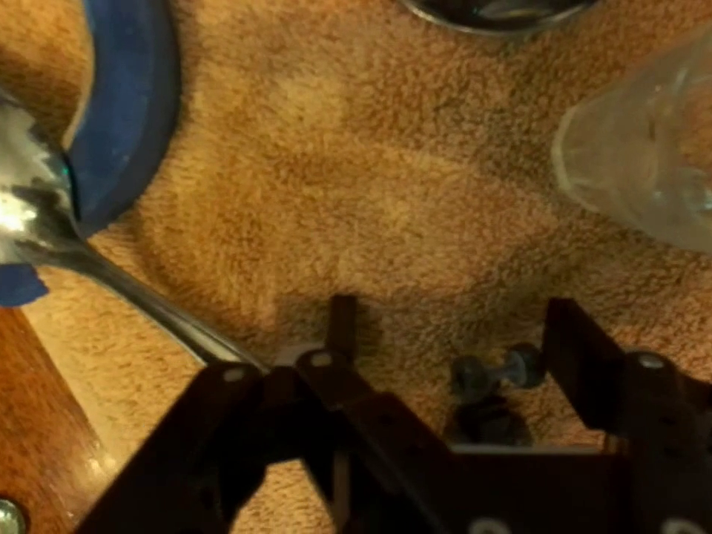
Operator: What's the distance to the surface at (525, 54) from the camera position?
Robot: 15.8 cm
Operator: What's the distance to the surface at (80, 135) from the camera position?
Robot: 12.9 cm
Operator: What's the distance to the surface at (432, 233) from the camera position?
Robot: 16.3 cm
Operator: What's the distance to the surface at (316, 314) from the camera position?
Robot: 16.3 cm
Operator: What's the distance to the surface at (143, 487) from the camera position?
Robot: 8.4 cm
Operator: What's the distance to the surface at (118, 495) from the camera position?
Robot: 8.2 cm
